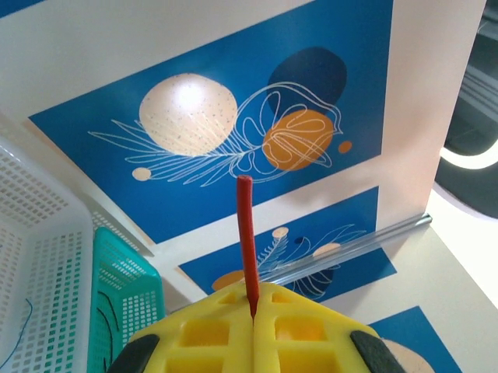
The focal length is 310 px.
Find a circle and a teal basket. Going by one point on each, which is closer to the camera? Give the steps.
Circle: pixel (187, 113), depth ≈ 54.2 cm
Teal basket: pixel (127, 289), depth ≈ 74.2 cm
Compare the depths: 54.2 < 74.2
Answer: circle
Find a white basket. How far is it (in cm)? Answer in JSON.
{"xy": [45, 224], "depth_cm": 54.0}
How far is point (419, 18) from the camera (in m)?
0.535
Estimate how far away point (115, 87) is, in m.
0.476
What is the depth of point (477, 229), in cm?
255.6
